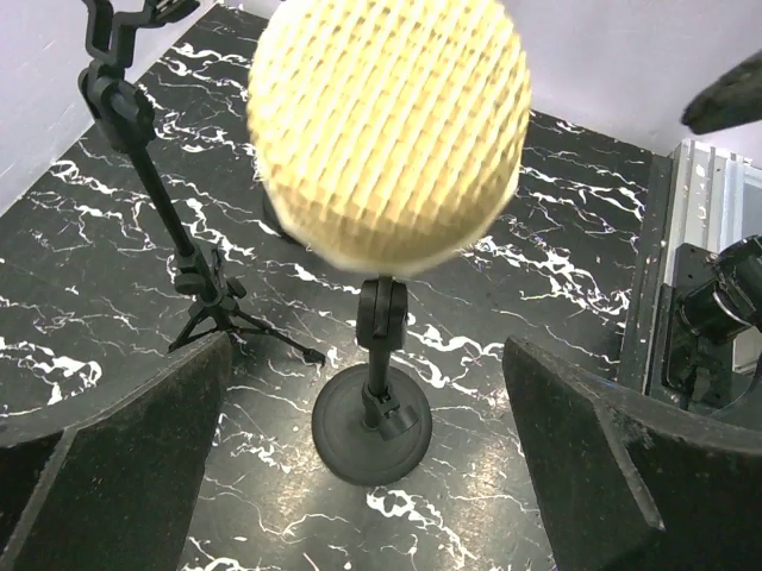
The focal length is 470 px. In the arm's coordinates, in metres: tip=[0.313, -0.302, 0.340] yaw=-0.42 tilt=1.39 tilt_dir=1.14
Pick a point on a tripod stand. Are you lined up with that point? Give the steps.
Tripod stand: at (120, 107)
Where the gripper would land if lowered straight down: (341, 478)
Offset right in the picture ~ -0.112 m
Offset up in the picture ~ 0.116 m
Picture right, in the arm's axes = (cos(yaw), sin(yaw)) = (cos(-0.42), sin(-0.42)) = (0.913, -0.408)
Picture up, in the arm's axes = (-sin(yaw), cos(yaw)) = (0.408, 0.913)
Move = offset right * picture right + offset up * picture up = -0.112 * (0.913, -0.408) + 0.116 * (0.408, 0.913) = (-0.055, 0.152) m
Goal = tip + move = (0.313, -0.302) + (-0.055, 0.152) = (0.258, -0.150) m
Length of the move = sqrt((-0.055)**2 + 0.152**2) = 0.162 m
Lined up (within 0.02 m)? 0.162 >= 0.02, so no
